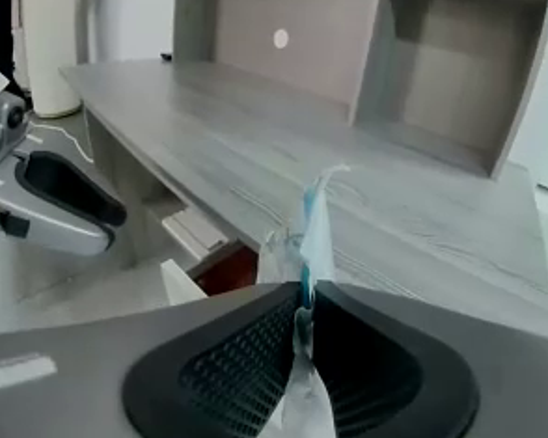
From the camera, how far is the spot at pixel 448,168 (metres)? Answer: Approx. 0.365 metres
Of the spot at pixel 504,291 and the spot at pixel 519,79, which lies nearer to the camera? Answer: The spot at pixel 504,291
From this vantage point, how far off is the spot at pixel 56,226 (metres)? Answer: Approx. 0.181 metres
Say the depth of the spot at pixel 109,235. Report lengths in metres. Answer: Approx. 0.207 metres
How far is the spot at pixel 56,226 away from the spot at pixel 509,0 (metres)? Answer: Approx. 0.607 metres
